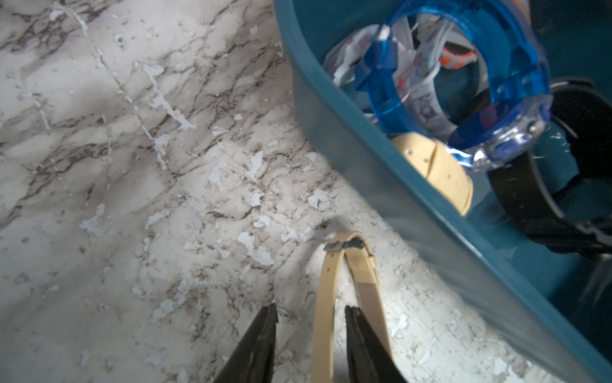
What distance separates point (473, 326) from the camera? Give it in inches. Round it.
I'd estimate 5 in.
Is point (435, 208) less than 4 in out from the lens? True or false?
true
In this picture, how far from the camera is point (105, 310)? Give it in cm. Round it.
Around 10 cm.
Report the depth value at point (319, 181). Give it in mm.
Roughly 126 mm.
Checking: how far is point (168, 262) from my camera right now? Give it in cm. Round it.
Point (168, 262) sits about 11 cm away.
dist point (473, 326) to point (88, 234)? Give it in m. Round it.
About 0.21 m, straight-line.
